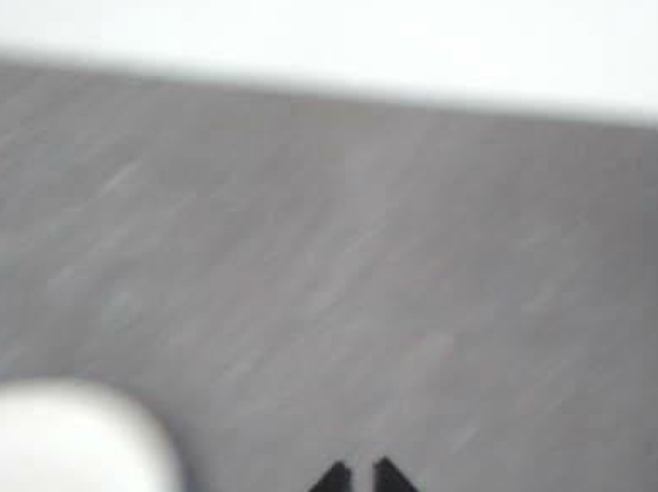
Depth to point (26, 425), please. Measure in cm. No need to be exact. Don't use digits.
Forty-nine centimetres.
distance from point (114, 460) to point (344, 61)? Measure in cm. No need to be exact. Don't use digits.
Fifty centimetres.
What's the camera depth reading for point (63, 171)? Measure in cm. No need to be exact. Don't use digits.
Seventy-four centimetres.
